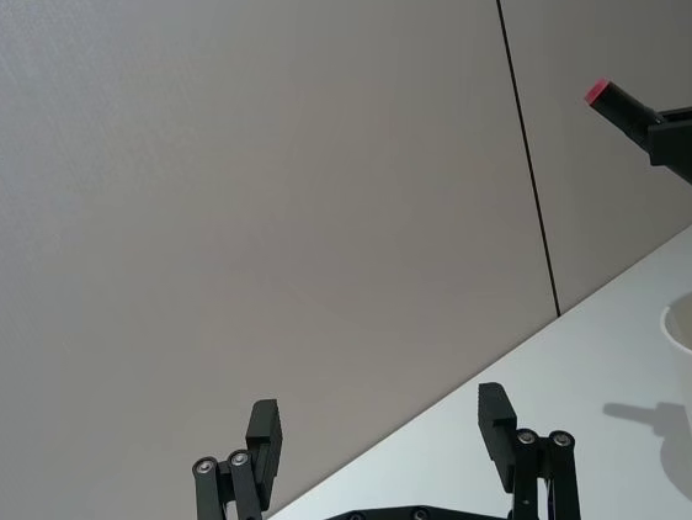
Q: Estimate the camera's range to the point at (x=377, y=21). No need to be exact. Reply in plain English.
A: In this image, the depth of the point at (x=377, y=21) is roughly 36 centimeters.
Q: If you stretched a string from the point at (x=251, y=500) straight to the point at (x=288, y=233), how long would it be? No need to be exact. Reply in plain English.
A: A string stretched from the point at (x=251, y=500) to the point at (x=288, y=233) would measure 23 centimeters.
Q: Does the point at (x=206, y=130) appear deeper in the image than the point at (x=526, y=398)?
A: Nope.
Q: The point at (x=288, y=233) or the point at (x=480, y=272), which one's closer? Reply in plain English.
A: Between the point at (x=480, y=272) and the point at (x=288, y=233), the one more in the foreground is the point at (x=288, y=233).
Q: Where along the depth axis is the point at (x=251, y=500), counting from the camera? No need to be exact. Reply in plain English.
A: Looking through the camera, the point at (x=251, y=500) is about 14 centimeters away.
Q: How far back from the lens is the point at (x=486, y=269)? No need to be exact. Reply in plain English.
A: From the viewpoint of this photo, the point at (x=486, y=269) is 45 centimeters away.
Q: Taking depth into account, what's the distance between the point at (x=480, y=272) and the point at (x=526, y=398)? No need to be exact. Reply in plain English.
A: The estimated distance from the point at (x=526, y=398) to the point at (x=480, y=272) is 12 centimeters.
